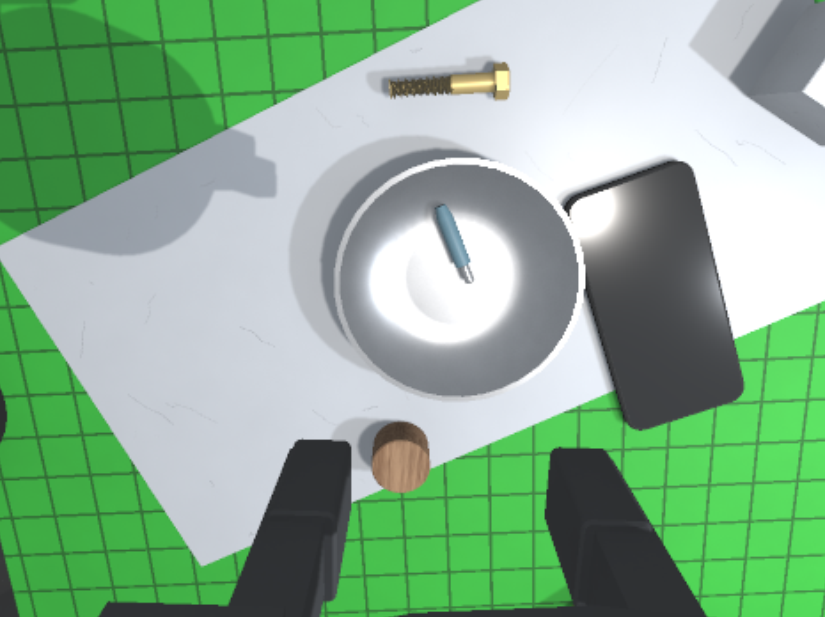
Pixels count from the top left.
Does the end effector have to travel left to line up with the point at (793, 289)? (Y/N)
N
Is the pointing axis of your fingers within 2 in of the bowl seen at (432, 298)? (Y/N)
Y
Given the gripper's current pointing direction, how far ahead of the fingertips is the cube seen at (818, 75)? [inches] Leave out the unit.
8.0
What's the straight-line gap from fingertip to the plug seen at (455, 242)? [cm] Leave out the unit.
23.6
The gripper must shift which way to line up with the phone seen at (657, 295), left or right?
right
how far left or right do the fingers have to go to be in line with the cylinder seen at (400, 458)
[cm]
1.4 to the left
